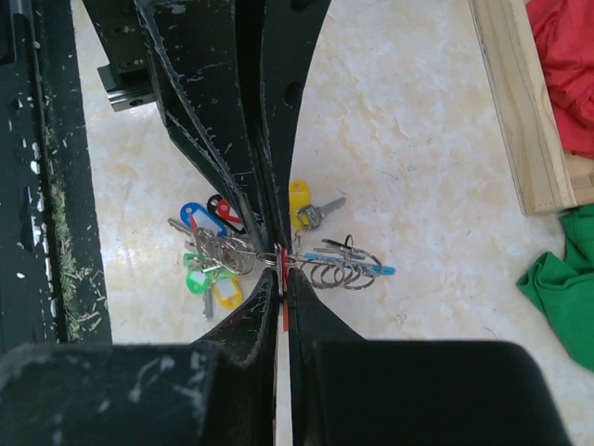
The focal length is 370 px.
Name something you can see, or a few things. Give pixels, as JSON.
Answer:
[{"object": "keyring", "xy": [352, 264]}, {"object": "thin red key tag", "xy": [285, 308]}]

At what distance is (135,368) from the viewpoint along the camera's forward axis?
0.105 ft

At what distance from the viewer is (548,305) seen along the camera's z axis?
36.6cm

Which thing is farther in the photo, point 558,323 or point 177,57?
point 558,323

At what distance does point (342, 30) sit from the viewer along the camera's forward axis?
38.6 centimetres

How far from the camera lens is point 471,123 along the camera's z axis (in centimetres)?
39.8

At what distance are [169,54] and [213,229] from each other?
255 mm

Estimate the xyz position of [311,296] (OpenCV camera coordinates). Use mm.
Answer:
(4, 21, 109)

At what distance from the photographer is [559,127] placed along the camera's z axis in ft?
1.27

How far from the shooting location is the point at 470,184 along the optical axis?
1.276ft

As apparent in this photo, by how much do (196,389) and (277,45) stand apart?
9.6 cm

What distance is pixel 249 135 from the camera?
12.7 cm

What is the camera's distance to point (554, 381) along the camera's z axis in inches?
14.89

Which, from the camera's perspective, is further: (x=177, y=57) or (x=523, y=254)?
(x=523, y=254)

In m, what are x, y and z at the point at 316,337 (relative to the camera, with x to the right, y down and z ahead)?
(0.004, 0.024, 0.078)

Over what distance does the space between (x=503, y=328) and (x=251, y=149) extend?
0.36 m

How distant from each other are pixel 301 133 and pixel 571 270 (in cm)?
31.3

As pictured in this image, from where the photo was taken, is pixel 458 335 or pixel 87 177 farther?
pixel 458 335
